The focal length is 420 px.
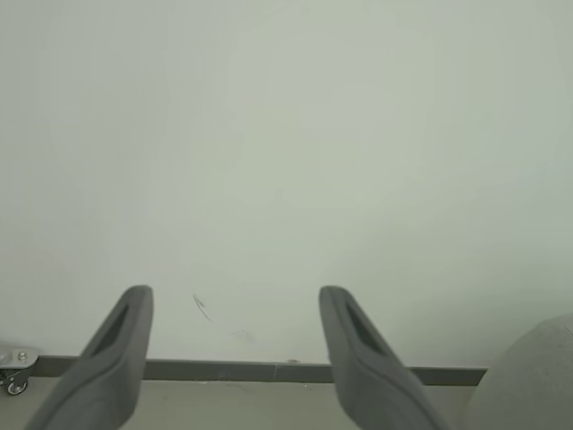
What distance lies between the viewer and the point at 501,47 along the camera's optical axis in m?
0.654

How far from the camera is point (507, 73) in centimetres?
67.1

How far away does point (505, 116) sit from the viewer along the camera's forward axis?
0.697 meters

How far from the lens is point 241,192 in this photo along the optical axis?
2.209 feet

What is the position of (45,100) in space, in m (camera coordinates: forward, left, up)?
(0.577, 0.336, 0.161)

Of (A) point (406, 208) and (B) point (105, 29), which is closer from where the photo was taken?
(B) point (105, 29)

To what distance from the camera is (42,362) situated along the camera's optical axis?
70.6 centimetres

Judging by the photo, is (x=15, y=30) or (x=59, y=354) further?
(x=59, y=354)

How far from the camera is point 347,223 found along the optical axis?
724 mm

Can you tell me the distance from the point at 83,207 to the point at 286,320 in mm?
408

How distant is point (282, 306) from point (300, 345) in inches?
4.03

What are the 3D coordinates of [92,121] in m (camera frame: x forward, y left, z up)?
(0.598, 0.277, 0.135)

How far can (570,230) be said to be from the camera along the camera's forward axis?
2.632 ft

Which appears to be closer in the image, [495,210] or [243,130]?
[243,130]

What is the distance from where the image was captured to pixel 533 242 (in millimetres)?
800

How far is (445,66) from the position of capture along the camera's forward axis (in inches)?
25.74

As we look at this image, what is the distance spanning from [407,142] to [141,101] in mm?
405

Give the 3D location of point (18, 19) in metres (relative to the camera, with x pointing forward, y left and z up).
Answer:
(0.539, 0.347, 0.256)

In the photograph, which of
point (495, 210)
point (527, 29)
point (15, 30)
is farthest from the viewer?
point (495, 210)

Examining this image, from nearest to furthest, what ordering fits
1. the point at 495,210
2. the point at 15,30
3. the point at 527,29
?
the point at 15,30
the point at 527,29
the point at 495,210

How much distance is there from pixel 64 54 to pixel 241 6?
0.245m

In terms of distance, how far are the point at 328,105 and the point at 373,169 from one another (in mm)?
126

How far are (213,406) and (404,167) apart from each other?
1.758ft
